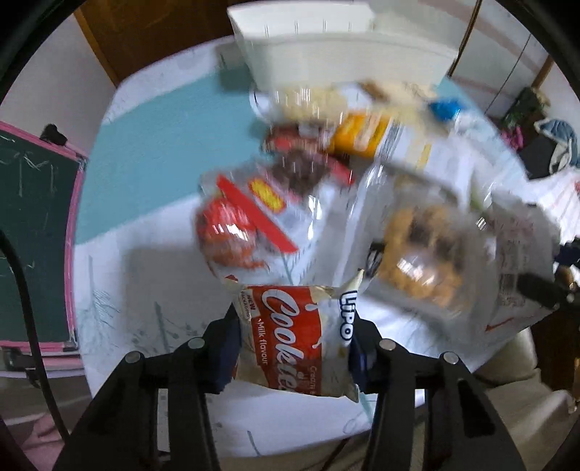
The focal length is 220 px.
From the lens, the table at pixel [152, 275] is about 17.3 cm away.
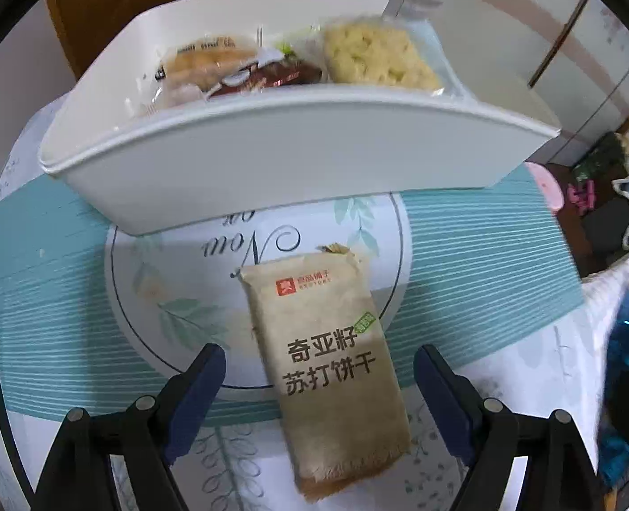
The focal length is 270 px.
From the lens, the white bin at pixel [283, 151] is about 11.2 cm away.
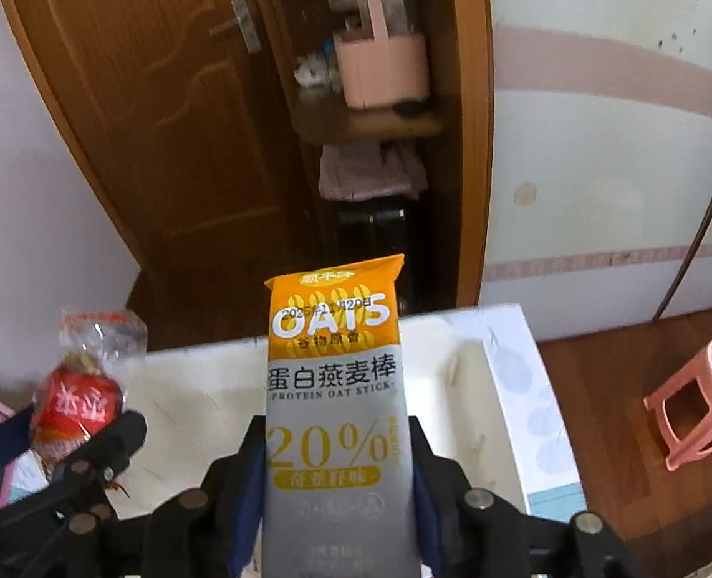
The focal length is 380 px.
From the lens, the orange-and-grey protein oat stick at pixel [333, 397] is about 10.3 cm away.
